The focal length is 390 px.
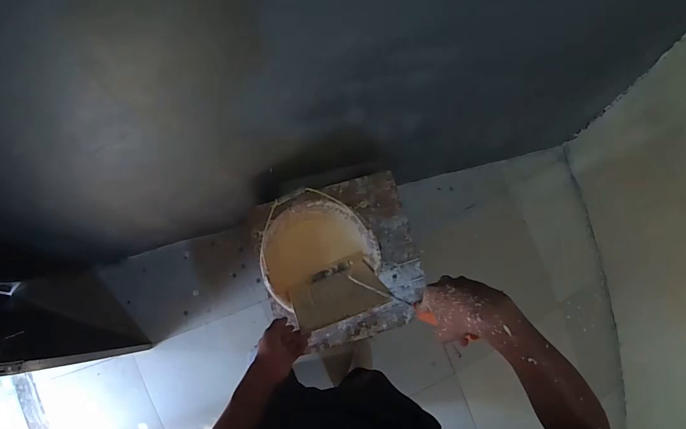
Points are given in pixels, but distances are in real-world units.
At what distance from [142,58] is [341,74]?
0.38 m

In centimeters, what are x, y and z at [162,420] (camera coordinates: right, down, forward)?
(-71.4, 85.4, 131.8)

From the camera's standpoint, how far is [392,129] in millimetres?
1059

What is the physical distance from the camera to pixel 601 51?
1010mm

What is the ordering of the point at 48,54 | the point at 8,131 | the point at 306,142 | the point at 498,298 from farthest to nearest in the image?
the point at 306,142 → the point at 8,131 → the point at 48,54 → the point at 498,298

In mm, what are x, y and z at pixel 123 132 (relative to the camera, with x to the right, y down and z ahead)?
(-460, -177, 718)

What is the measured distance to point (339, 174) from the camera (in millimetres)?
1164

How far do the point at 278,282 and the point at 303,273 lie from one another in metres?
0.07

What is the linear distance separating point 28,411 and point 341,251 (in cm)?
167.7

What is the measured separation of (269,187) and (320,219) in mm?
296

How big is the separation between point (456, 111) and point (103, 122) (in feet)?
3.06

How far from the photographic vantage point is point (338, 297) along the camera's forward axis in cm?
83.6

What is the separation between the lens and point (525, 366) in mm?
367

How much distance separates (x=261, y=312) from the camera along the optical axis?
1506 mm

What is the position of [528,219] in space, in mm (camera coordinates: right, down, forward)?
(864, 20, 1666)

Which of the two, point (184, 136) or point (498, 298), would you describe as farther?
point (184, 136)

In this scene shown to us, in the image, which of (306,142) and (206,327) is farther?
(206,327)

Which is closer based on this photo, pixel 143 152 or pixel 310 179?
pixel 143 152

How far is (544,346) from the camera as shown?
371mm

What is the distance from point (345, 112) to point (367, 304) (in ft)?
1.41

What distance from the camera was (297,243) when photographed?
37.51 inches

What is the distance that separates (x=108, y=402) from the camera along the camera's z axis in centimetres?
131.8

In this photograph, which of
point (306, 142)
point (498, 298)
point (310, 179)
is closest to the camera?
point (498, 298)
